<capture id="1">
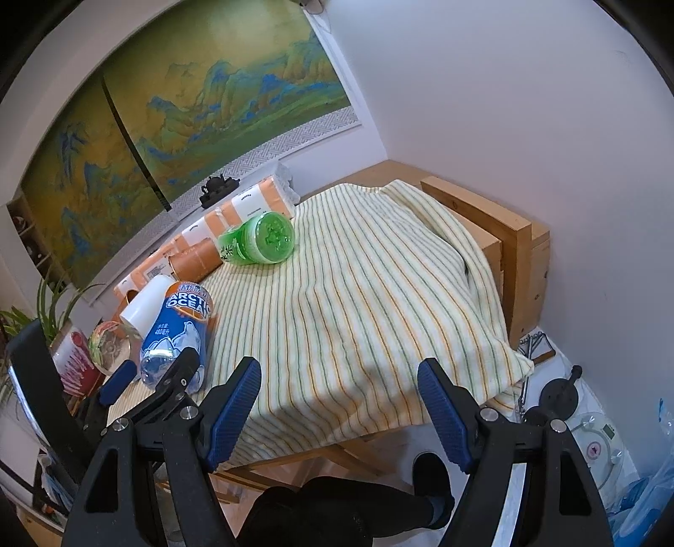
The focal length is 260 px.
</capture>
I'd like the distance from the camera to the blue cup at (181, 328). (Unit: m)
0.209 meters
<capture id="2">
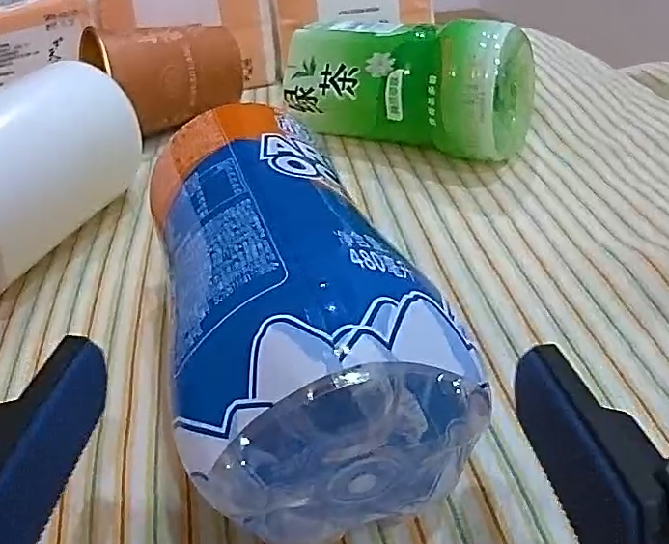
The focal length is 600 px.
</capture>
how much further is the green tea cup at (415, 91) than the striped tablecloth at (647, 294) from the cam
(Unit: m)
0.065 meters
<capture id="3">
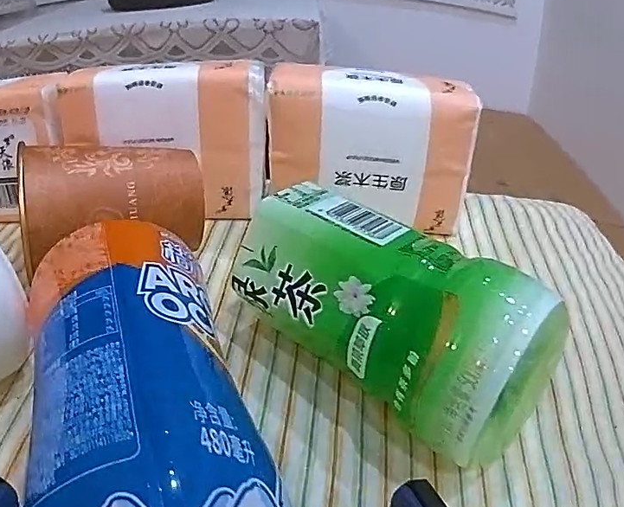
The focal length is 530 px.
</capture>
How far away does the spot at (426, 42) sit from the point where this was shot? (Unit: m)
1.565 meters
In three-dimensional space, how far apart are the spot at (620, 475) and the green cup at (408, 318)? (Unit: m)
0.117 meters
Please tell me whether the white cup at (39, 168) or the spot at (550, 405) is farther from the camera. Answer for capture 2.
the white cup at (39, 168)
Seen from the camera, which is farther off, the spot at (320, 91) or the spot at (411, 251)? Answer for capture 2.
the spot at (320, 91)
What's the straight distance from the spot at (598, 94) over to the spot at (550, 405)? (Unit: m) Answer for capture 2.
0.294 meters
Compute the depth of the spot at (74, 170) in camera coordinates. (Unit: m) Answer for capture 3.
0.220 meters
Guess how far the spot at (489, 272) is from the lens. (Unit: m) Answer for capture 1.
0.221 meters
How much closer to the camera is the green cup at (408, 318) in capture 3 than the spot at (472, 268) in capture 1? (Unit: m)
0.059 meters
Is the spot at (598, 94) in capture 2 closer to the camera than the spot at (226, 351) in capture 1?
no
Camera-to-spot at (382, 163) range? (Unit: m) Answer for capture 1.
1.665 meters
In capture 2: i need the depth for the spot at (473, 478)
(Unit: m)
0.148 meters
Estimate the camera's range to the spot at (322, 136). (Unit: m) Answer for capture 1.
1.556 meters
